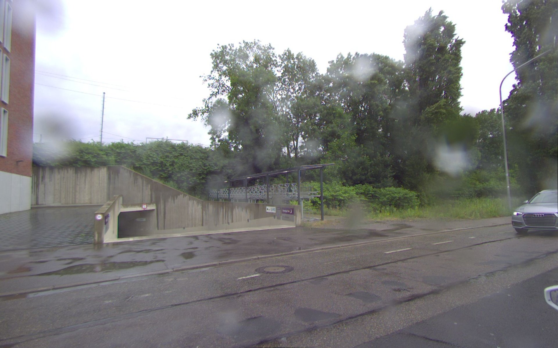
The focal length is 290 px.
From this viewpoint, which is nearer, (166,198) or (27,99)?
(27,99)

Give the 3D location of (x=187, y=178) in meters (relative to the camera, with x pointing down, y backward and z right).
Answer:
(0.27, -37.33, -12.19)

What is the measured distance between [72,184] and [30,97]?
10785mm

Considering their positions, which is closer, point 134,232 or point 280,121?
point 134,232

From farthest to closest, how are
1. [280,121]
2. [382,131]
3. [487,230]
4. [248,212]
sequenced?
[382,131]
[280,121]
[248,212]
[487,230]

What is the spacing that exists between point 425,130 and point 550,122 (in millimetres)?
12400

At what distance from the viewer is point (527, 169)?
29116 millimetres

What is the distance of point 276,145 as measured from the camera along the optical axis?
109 ft

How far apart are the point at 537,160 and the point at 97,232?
3786 cm

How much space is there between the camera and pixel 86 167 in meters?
32.2

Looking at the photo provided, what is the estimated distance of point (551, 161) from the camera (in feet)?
88.7

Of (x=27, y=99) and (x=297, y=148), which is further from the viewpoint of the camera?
(x=297, y=148)

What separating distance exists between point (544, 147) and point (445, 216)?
19931 millimetres

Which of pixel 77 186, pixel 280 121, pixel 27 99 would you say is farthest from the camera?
pixel 280 121

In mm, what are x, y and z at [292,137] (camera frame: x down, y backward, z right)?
(-5124, -39777, 1582)

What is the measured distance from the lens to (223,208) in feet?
78.7

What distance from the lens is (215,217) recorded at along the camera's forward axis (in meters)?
26.3

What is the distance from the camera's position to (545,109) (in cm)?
2624

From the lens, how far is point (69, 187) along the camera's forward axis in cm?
3134

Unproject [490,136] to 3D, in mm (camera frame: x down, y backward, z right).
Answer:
(-9323, -70254, 51419)

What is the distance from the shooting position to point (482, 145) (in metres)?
70.1

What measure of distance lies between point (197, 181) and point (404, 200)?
25550 millimetres

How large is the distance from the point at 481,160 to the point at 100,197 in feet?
260
